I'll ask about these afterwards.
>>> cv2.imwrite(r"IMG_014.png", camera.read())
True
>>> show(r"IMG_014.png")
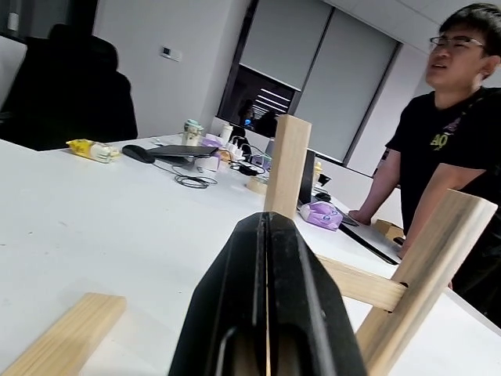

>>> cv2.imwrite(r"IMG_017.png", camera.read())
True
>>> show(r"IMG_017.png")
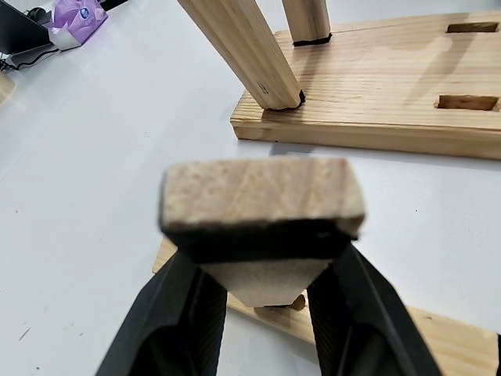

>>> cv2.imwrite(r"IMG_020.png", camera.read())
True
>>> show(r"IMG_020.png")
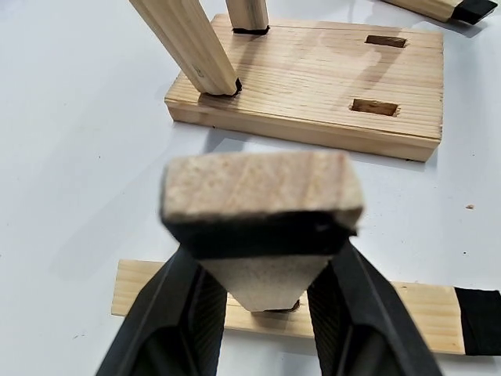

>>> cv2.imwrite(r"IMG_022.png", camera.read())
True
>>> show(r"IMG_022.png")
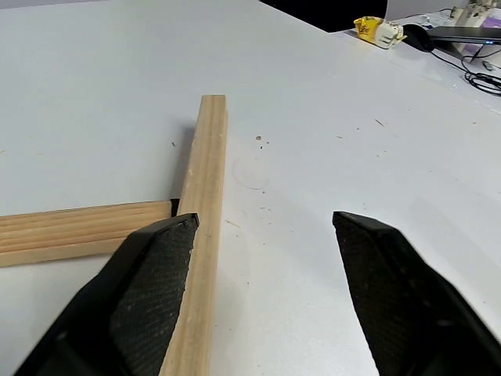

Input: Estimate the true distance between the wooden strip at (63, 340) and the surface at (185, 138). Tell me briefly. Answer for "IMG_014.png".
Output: 108.6 centimetres
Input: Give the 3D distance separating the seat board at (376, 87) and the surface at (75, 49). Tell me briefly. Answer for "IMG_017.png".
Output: Roughly 66.7 centimetres.
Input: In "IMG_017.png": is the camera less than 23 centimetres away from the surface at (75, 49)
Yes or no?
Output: No
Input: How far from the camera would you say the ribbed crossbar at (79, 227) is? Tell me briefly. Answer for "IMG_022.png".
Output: Maybe 13.0 centimetres.
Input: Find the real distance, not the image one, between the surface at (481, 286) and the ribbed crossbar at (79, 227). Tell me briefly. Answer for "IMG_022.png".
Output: roughly 26.5 centimetres
